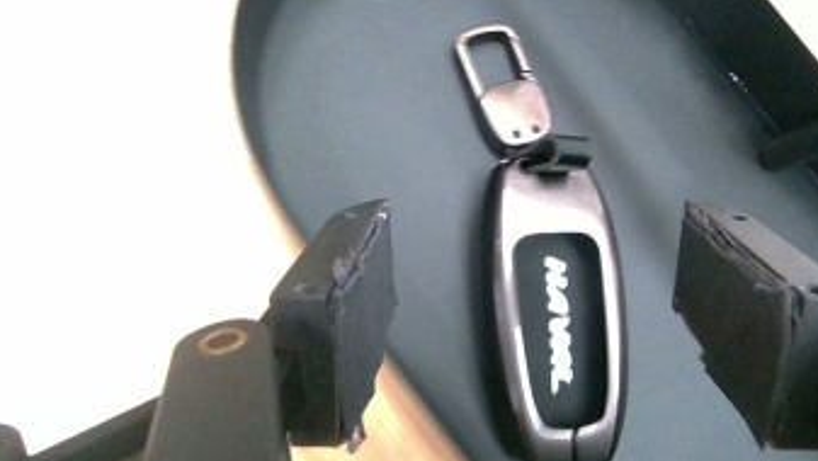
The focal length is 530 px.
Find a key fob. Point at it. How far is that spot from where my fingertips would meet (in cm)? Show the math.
Where the fingertips would meet: at (531, 239), depth ≈ 11.2 cm
Key fob: at (559, 316), depth ≈ 14.6 cm
Forward = object depth − fingertip depth = 14.6 − 11.2 = 3.4 cm
Right of the fingertips ≈ 1.1 cm
Down from the fingertips ≈ 2.4 cm
Distance = √(forward² + right² + down²) = √(3.4² + 1.1² + 2.4²) = 4.3 cm
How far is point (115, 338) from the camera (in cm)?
13.9
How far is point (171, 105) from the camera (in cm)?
15.4
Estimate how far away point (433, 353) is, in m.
0.154
